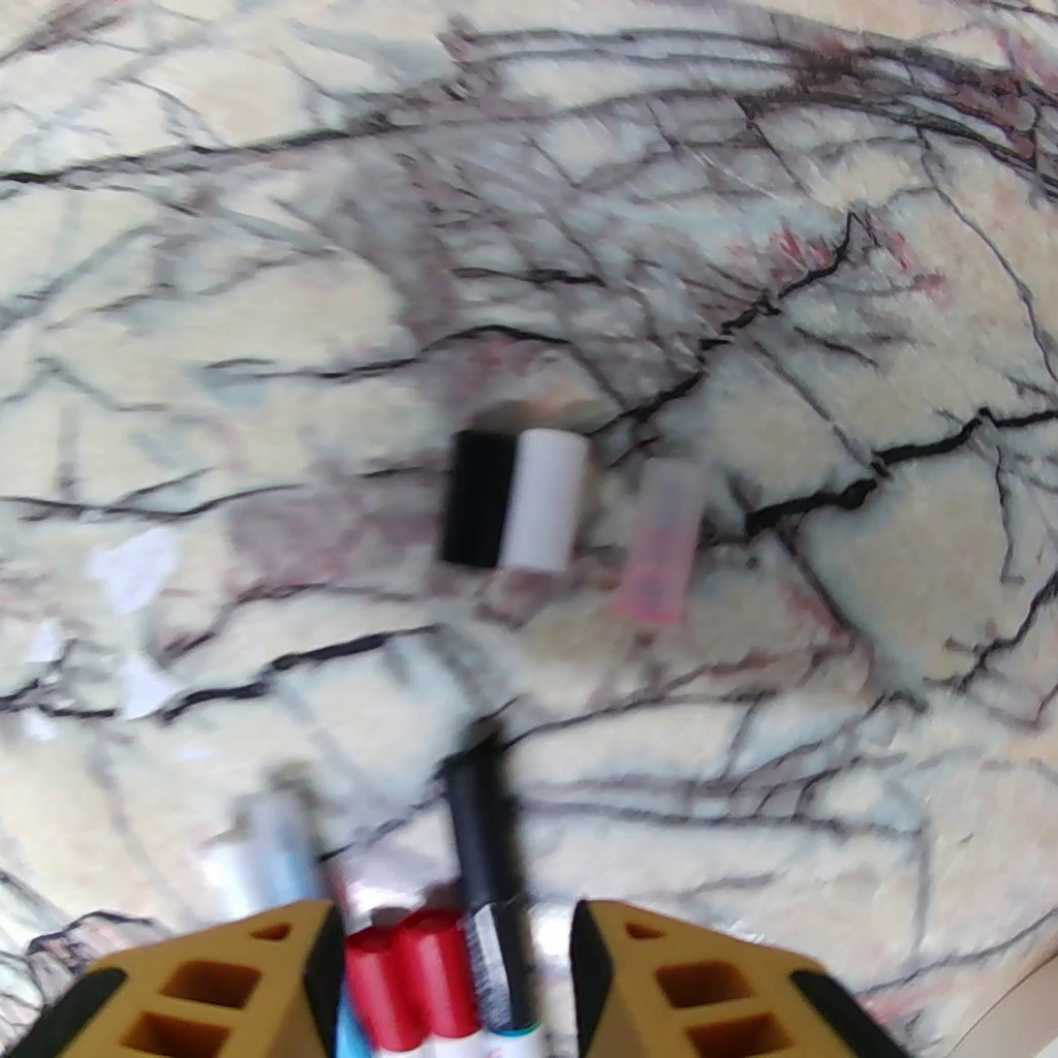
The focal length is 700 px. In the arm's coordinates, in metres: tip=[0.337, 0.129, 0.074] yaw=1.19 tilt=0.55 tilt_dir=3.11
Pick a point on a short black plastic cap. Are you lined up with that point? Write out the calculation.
Short black plastic cap: pixel (476, 499)
Where the gripper would land: (538, 748)
Gap right in the image ≈ -0.012 m
Gap up in the image ≈ 0.059 m
Image right, in the arm's axes = (cos(yaw), sin(yaw)) = (cos(1.19), sin(1.19)) = (0.372, 0.928)
Image up, in the arm's axes = (-sin(yaw), cos(yaw)) = (-0.928, 0.372)
Move = gap right × image right + gap up × image up = -0.012 × (0.372, 0.928) + 0.059 × (-0.928, 0.372) = (-0.059, 0.011) m
New position = tip + move = (0.337, 0.129) + (-0.059, 0.011) = (0.278, 0.140) m
Distance to move = √((-0.059)² + 0.011²) = 0.060 m
Lined up (within 0.02 m)? 0.060 ≥ 0.02, so no
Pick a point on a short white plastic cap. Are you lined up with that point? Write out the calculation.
Short white plastic cap: pixel (543, 501)
Where the gripper would land: (538, 748)
Gap right in the image ≈ 0.003 m
Gap up in the image ≈ 0.058 m
Image right, in the arm's axes = (cos(yaw), sin(yaw)) = (cos(1.19), sin(1.19)) = (0.372, 0.928)
Image up, in the arm's axes = (-sin(yaw), cos(yaw)) = (-0.928, 0.372)
Move = gap right × image right + gap up × image up = 0.003 × (0.372, 0.928) + 0.058 × (-0.928, 0.372) = (-0.053, 0.024) m
New position = tip + move = (0.337, 0.129) + (-0.053, 0.024) = (0.284, 0.153) m
Distance to move = √((-0.053)² + 0.024²) = 0.058 m
Lined up (within 0.02 m)? 0.058 ≥ 0.02, so no
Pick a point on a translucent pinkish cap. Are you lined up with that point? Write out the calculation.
Translucent pinkish cap: pixel (661, 557)
Where the gripper would land: (538, 748)
Gap right in the image ≈ 0.029 m
Gap up in the image ≈ 0.045 m
Image right, in the arm's axes = (cos(yaw), sin(yaw)) = (cos(1.19), sin(1.19)) = (0.372, 0.928)
Image up, in the arm's axes = (-sin(yaw), cos(yaw)) = (-0.928, 0.372)
Move = gap right × image right + gap up × image up = 0.029 × (0.372, 0.928) + 0.045 × (-0.928, 0.372) = (-0.031, 0.044) m
New position = tip + move = (0.337, 0.129) + (-0.031, 0.044) = (0.306, 0.173) m
Distance to move = √((-0.031)² + 0.044²) = 0.054 m
Lined up (within 0.02 m)? 0.054 ≥ 0.02, so no
